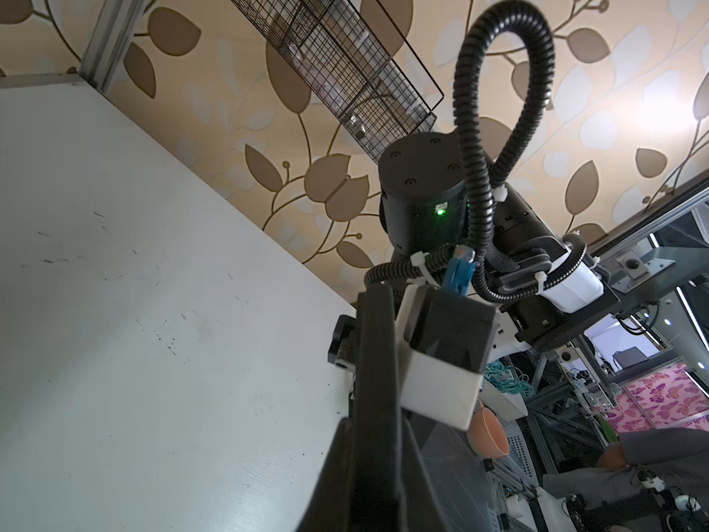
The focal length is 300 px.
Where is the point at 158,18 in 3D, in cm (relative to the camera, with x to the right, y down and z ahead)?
(-36.1, -42.9, 57.6)

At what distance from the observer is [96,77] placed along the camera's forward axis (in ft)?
1.996

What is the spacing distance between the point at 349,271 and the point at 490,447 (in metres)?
0.575

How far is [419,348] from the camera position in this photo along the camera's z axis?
10.9cm

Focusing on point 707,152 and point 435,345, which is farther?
point 707,152

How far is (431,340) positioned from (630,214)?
84.0cm

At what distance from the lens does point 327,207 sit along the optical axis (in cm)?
72.9

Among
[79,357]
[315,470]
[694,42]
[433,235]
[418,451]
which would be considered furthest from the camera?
[694,42]

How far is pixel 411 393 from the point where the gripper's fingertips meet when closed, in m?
0.023

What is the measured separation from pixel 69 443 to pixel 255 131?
0.563m

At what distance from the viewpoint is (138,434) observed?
342 mm

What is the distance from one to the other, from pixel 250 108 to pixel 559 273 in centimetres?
63.5

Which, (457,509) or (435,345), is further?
(457,509)

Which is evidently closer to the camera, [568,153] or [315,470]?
[315,470]

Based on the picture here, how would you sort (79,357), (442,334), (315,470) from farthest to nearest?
(315,470), (79,357), (442,334)

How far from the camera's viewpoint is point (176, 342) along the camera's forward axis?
0.424 m

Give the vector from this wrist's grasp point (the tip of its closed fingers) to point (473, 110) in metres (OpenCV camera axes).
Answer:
(0.041, -0.108, 0.019)

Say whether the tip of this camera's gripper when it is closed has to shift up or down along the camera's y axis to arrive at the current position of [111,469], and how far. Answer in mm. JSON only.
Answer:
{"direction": "down", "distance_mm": 139}

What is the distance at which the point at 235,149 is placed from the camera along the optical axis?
0.682 m

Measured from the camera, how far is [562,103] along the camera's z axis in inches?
22.08

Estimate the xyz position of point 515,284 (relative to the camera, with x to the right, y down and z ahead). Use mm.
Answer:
(129, 14, 229)

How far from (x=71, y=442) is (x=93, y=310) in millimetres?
139

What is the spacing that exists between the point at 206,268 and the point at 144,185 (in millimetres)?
170

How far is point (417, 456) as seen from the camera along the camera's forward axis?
0.239 ft

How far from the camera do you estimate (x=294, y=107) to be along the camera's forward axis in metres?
0.627

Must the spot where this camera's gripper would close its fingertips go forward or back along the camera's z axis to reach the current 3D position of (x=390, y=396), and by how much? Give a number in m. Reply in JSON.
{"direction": "back", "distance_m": 0.028}

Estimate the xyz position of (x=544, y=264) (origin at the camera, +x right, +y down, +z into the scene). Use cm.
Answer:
(15.0, -0.1, 22.3)
